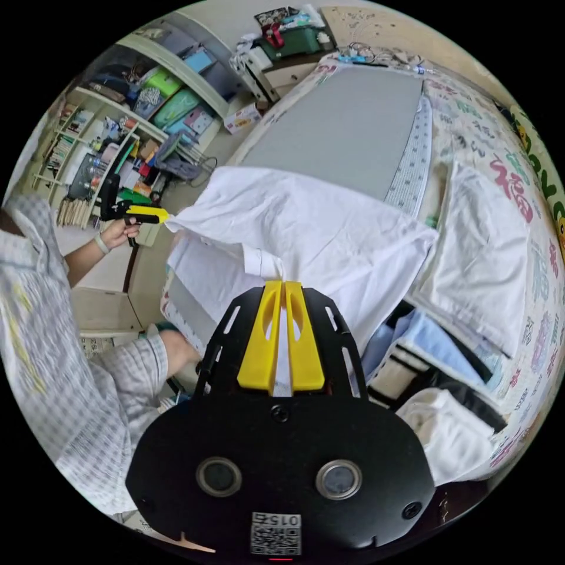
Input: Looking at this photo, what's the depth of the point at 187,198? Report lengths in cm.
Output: 160.3 centimeters
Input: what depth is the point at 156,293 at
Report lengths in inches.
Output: 66.3 inches
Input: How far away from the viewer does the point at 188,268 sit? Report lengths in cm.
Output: 49.7 centimeters
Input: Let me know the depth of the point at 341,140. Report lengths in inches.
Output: 14.6 inches
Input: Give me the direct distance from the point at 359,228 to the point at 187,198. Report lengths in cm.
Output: 204.6 centimeters
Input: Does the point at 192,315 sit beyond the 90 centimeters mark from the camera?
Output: no
